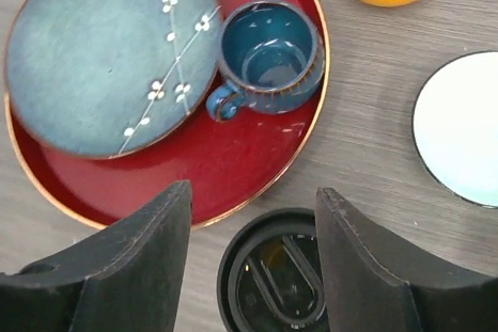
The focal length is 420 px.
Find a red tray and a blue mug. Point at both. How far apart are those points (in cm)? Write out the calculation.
Red tray: at (236, 160), depth: about 36.3 cm
Blue mug: at (268, 59), depth: about 37.2 cm
Gap across the image: about 9.4 cm
Depth gap = 37.2 - 36.3 = 0.9 cm
Straight-line distance = sqrt(gap across the image^2 + depth gap^2) = sqrt(9.4^2 + 0.9^2) = 9.4 cm
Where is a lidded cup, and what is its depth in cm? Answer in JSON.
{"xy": [277, 286], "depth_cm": 22.3}
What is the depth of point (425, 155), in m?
0.288
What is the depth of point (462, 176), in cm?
30.5
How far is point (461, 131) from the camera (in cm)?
31.9
